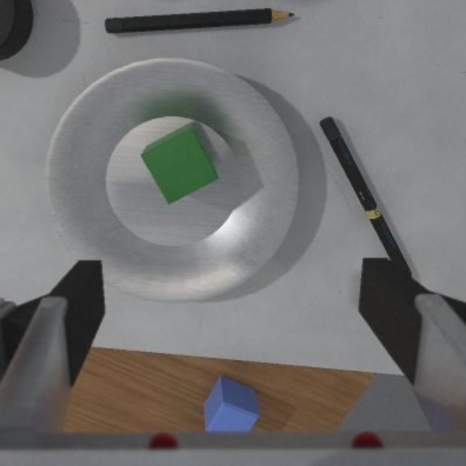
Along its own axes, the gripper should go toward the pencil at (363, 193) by 87 millimeters to the right and 6 millimeters up.
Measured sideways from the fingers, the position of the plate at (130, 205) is 54 millimeters to the left.
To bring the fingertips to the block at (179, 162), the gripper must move 22 millimeters to the left, 30 millimeters up and 77 millimeters forward.
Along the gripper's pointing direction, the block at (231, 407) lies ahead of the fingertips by 90 millimeters.
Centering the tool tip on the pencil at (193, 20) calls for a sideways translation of 15 millimeters to the left.
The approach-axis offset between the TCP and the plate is 107 millimeters.
